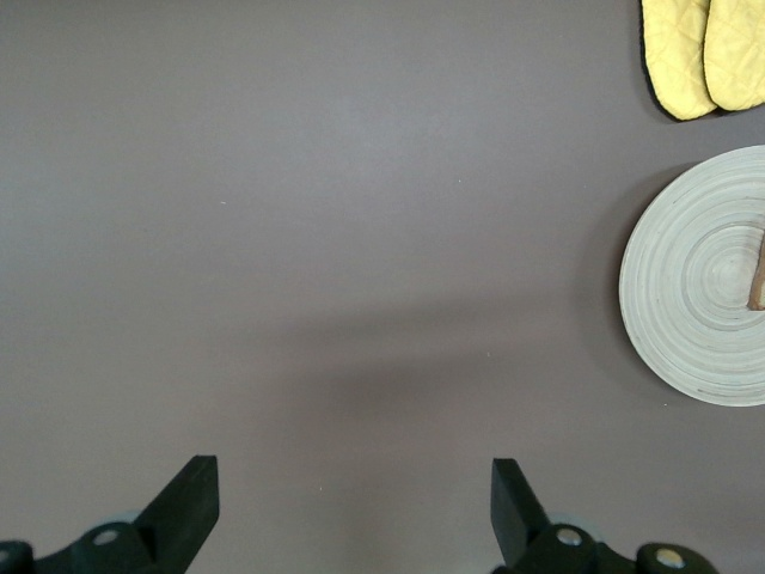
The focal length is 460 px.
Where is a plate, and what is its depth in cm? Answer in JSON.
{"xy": [689, 263], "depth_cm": 53.2}
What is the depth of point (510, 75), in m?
0.516
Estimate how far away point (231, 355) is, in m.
0.572
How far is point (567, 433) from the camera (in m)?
0.584
